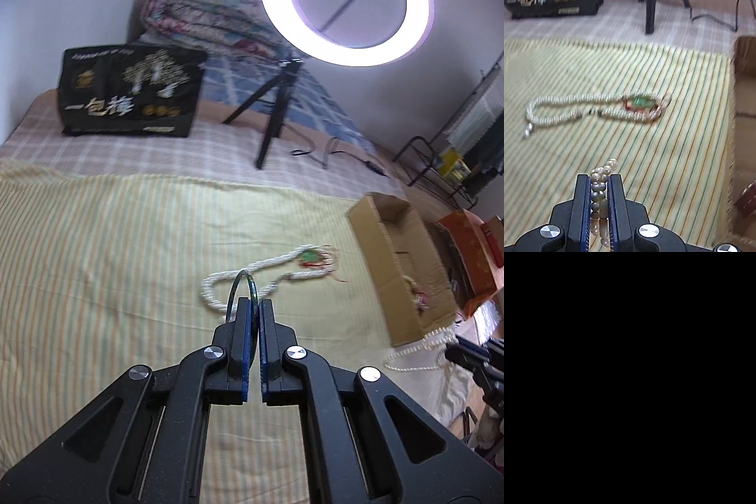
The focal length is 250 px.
Prompt: What's the camera depth reading for the spot at pixel (702,168), in inches? Round it.
Response: In camera coordinates, the spot at pixel (702,168) has a depth of 10 inches.

Prompt: Depth to the spot at pixel (753,219), please. Give it in inches. Round it.
Response: Relative to the camera, the spot at pixel (753,219) sits at a depth of 9 inches.

Prompt: What is the Euclidean distance between the spot at pixel (628,176) and the spot at pixel (678,200), in inches? Round it.
Response: Between the spot at pixel (628,176) and the spot at pixel (678,200), the distance is 2 inches.

Prompt: What distance separates the spot at pixel (720,184) from the camera, in inches? Round it.
Response: The estimated depth of the spot at pixel (720,184) from the camera is 10 inches.

Prompt: Which has the larger depth value, the spot at pixel (678,200) or the spot at pixel (724,2)?
Response: Of the spot at pixel (678,200) and the spot at pixel (724,2), the one sitting further away is the spot at pixel (724,2).

Prompt: From this vantage point, how far off is the spot at pixel (596,185), in inches? Round it.
Response: The distance from the camera to the spot at pixel (596,185) is 5 inches.

Prompt: Distance of the spot at pixel (628,176) from the lens, in inches? Round it.
Response: Judging by eye, the spot at pixel (628,176) is 11 inches from the camera.

